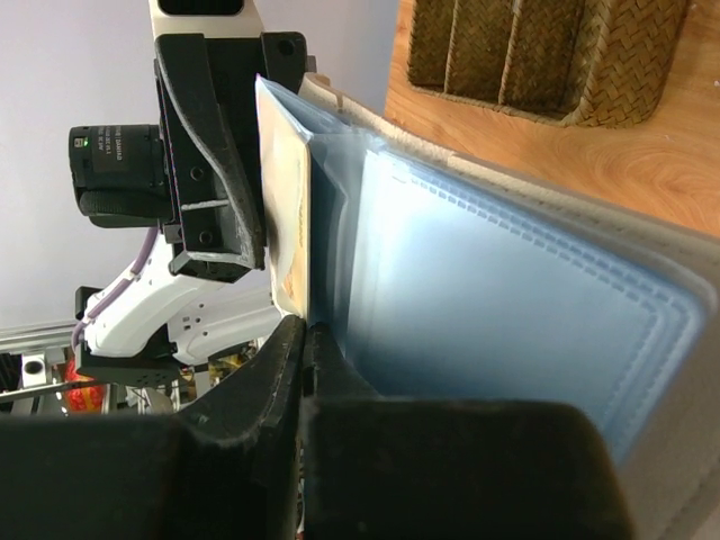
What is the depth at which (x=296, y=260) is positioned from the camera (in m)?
0.148

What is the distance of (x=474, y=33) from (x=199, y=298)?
38.9 centimetres

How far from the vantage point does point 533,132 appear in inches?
17.49

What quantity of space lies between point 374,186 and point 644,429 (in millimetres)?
75

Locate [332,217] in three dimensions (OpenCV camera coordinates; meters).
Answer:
(-0.008, -0.015, 0.135)

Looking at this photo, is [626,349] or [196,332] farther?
[196,332]

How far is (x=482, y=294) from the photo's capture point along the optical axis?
0.101 metres

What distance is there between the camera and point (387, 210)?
0.119m

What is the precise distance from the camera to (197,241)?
220mm

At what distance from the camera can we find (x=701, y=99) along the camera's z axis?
31.0 centimetres

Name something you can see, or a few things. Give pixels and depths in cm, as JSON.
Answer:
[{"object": "orange-yellow card", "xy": [288, 214], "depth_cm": 14.7}]

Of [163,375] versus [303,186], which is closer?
[303,186]

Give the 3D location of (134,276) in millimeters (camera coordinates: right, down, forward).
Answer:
(-201, 5, 415)

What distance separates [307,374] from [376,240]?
0.042m

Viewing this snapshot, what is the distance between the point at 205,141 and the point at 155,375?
0.405m

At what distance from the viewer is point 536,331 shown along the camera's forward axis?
0.302 ft

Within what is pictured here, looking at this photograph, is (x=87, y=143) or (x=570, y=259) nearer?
(x=570, y=259)

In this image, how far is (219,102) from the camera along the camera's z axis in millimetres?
209
